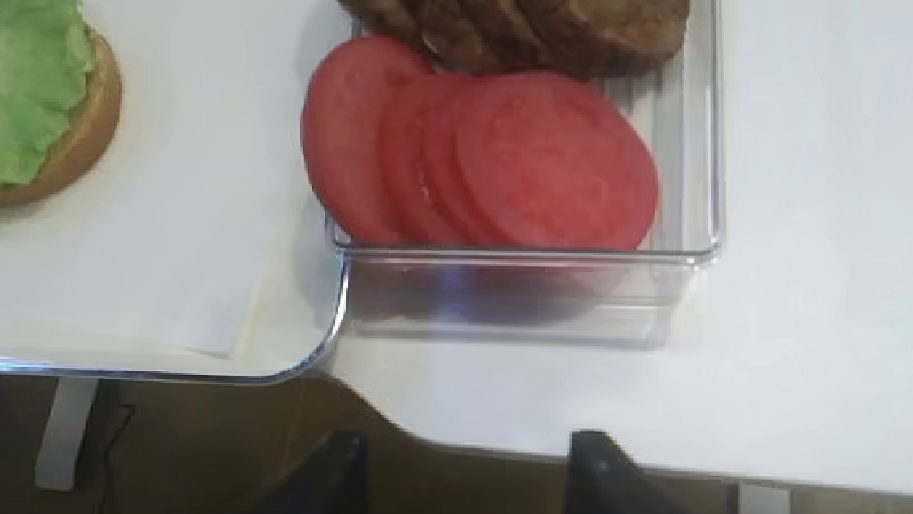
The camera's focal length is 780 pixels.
Prompt: If this photo were rotated a full 360 degrees, would the frilly green lettuce leaf seen at [24, 63] end up to the right or left of the red tomato slice seen at [353, 88]?
Response: left

Prompt: In a horizontally flipped copy of this photo, which side would the frilly green lettuce leaf seen at [24, 63] be on compared with the red tomato slice seen at [353, 88], left or right?
Response: right

